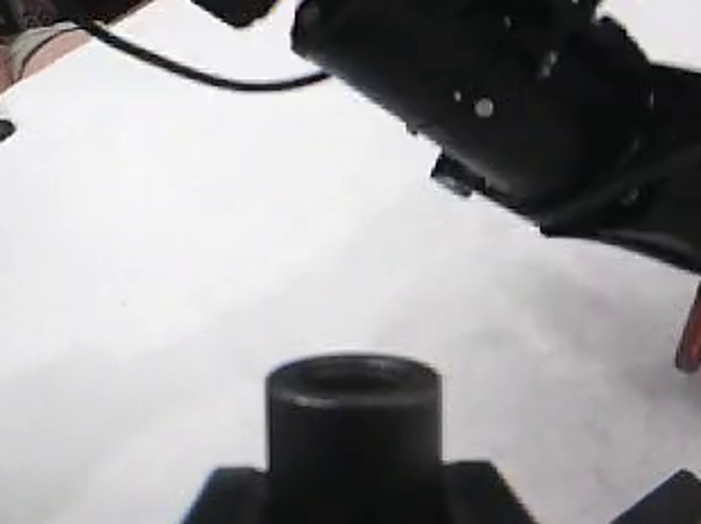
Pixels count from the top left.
**Compared with the spot at pixel <463, 339>, is the upright black sleeve at <350, 425> farther from the camera? Reply YES or NO.**
NO.

**Camera distance of the spot at pixel <457, 368>, in inches?**
18.9

**For the log: distance between the upright black sleeve at <350, 425> and the spot at pixel <23, 55>, in inches?**
45.4

**Tell me the distance between the camera and the spot at pixel <541, 121>. (Unit: inches)**
13.9

**Which one is closer up, the spot at pixel <169, 53> or the spot at pixel <189, 389>?**
spot at pixel <189, 389>

